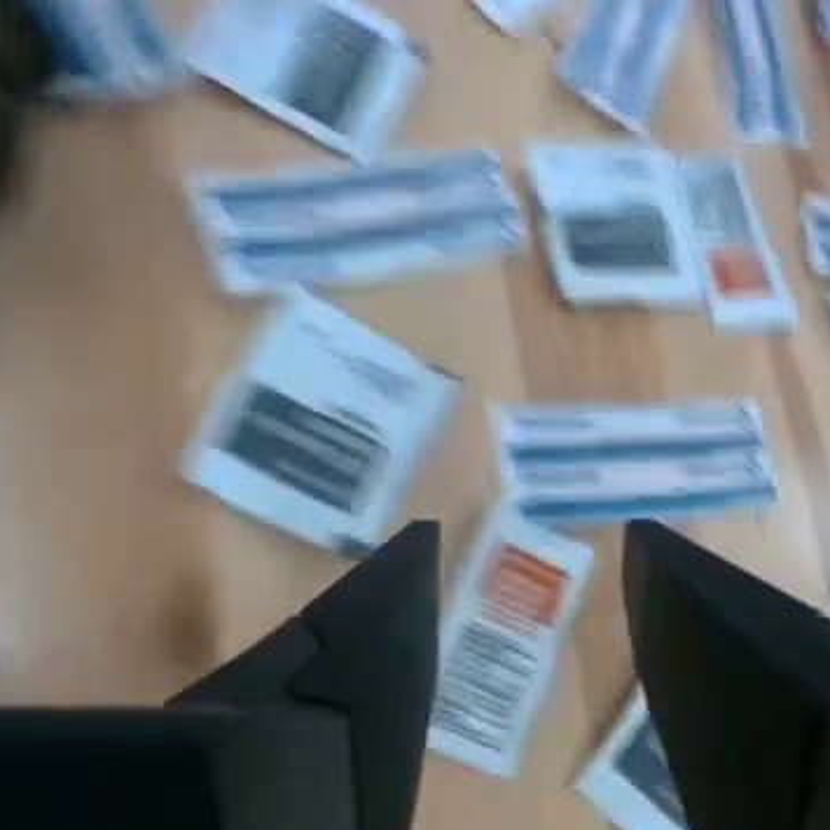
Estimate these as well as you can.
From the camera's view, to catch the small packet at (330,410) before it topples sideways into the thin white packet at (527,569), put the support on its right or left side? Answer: right
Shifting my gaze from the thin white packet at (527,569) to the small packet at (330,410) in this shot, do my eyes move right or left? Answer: left
